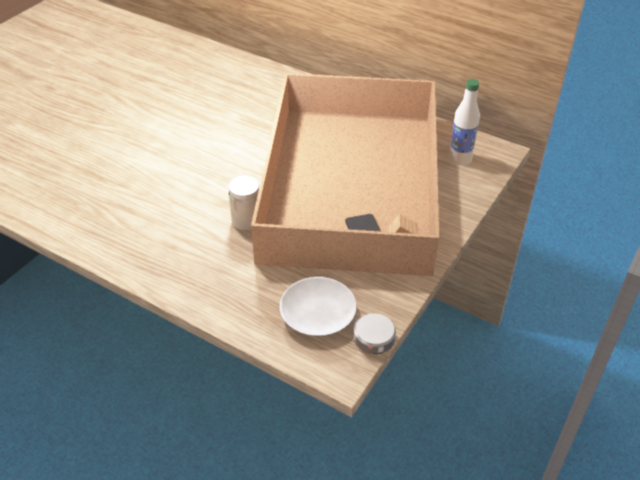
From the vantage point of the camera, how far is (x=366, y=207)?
1859 mm

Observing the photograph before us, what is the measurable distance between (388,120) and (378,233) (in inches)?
23.04

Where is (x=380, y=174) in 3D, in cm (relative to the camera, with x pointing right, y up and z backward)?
(15.3, 16.6, -194.9)

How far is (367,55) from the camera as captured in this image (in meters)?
2.290

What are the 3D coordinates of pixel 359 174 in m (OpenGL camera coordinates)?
(0.100, 0.166, -1.948)

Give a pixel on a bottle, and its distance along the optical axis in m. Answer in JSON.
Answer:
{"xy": [465, 126], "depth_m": 1.895}

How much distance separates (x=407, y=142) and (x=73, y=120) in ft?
3.009

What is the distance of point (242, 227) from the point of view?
179.2cm

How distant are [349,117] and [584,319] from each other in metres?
1.218

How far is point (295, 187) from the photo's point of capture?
1911mm

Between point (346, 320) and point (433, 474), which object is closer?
point (346, 320)

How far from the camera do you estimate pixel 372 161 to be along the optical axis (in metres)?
1.986

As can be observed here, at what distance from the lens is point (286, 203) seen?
6.131ft

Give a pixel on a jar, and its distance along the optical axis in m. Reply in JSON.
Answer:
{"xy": [243, 201], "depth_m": 1.737}

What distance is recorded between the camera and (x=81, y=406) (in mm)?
2463

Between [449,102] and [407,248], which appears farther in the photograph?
[449,102]

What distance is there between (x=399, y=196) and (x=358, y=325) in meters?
0.450

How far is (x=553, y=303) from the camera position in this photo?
2.780m

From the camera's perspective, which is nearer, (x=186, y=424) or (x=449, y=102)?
(x=449, y=102)
